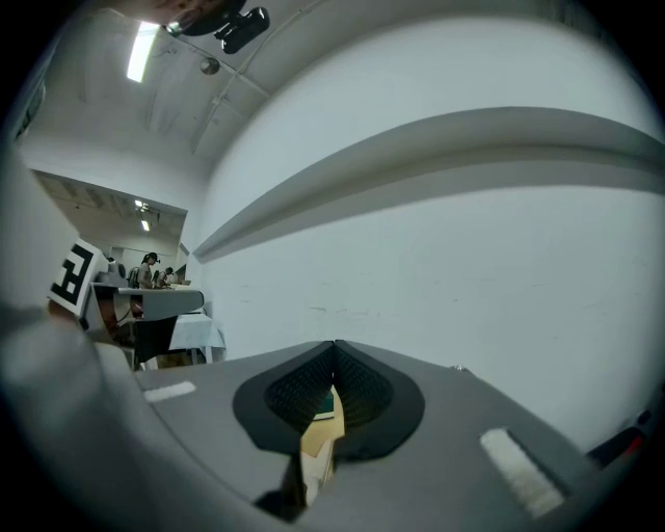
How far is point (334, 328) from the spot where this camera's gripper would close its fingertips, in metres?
0.469

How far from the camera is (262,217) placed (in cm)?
85.8

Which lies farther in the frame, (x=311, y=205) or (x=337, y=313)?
(x=311, y=205)

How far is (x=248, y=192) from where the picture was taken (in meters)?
0.755

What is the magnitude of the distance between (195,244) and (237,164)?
1.218 metres

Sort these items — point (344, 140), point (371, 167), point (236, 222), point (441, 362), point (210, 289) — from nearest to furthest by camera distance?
1. point (441, 362)
2. point (344, 140)
3. point (371, 167)
4. point (236, 222)
5. point (210, 289)

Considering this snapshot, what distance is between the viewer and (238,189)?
87.9 centimetres

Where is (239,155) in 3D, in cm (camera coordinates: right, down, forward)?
(-82.4, -95.1, 109.9)

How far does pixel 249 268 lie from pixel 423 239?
0.935 m

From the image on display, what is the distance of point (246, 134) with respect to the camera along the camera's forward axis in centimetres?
116.1

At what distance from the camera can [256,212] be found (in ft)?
2.615

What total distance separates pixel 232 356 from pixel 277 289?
84.5 cm

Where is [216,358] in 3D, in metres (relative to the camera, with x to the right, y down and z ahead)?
(-1.172, 0.966, 1.218)

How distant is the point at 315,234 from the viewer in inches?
25.09

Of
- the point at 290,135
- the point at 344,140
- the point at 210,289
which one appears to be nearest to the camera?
the point at 344,140

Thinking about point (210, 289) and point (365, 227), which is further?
point (210, 289)

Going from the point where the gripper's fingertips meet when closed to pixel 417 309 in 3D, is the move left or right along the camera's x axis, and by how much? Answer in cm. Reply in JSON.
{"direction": "right", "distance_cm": 24.2}

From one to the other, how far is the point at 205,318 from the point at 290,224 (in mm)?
1138

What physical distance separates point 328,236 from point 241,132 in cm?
192.6

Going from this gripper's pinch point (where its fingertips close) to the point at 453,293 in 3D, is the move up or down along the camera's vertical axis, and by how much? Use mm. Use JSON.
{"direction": "down", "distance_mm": 27}

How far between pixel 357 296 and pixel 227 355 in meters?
1.311

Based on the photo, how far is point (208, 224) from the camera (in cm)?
125.6

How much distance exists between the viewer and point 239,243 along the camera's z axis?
1.061m

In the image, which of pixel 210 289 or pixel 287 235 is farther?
pixel 210 289

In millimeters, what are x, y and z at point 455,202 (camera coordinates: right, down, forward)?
(349, -174, 364)

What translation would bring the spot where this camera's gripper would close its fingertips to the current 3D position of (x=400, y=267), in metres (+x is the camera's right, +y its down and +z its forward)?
(0.205, -0.040, 0.333)

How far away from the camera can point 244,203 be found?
0.758 m
